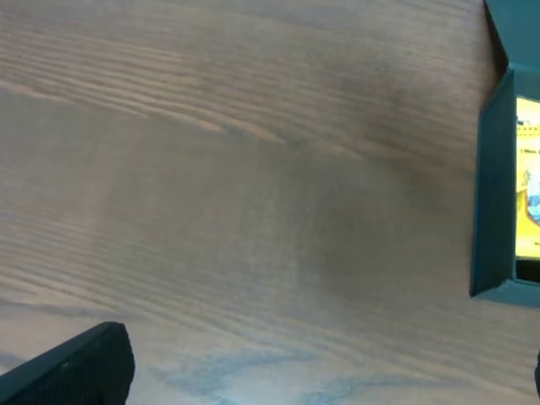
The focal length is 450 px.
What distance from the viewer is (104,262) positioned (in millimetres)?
405

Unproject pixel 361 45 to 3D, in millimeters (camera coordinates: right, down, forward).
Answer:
(97, -165, 456)

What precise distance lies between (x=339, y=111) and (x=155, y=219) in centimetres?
20.0

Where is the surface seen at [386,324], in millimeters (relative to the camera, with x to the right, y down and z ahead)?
(97, 101, 361)

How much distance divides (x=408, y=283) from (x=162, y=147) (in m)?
0.259

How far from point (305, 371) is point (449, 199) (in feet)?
0.643

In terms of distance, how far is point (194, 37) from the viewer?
18.81 inches

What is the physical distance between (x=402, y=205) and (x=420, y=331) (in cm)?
11.0

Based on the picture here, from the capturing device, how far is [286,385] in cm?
35.4

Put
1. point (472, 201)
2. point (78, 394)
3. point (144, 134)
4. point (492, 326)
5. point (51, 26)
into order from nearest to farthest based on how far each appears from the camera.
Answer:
point (78, 394), point (492, 326), point (472, 201), point (144, 134), point (51, 26)

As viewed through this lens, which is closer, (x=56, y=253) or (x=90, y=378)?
(x=90, y=378)

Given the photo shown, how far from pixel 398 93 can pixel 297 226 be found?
0.171 meters

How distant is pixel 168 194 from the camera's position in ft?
1.377

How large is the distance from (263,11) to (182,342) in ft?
1.129

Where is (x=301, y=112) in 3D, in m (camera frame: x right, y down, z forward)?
(0.032, -0.088, 0.435)

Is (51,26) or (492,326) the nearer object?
(492,326)

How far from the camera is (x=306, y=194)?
406 mm

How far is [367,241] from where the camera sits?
385 mm

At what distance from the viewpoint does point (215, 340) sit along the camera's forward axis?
37.2 cm

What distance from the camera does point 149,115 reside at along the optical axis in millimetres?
450

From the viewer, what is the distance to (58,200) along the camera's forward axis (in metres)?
0.429

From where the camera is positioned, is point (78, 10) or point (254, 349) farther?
point (78, 10)

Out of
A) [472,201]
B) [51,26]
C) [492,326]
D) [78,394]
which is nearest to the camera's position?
[78,394]
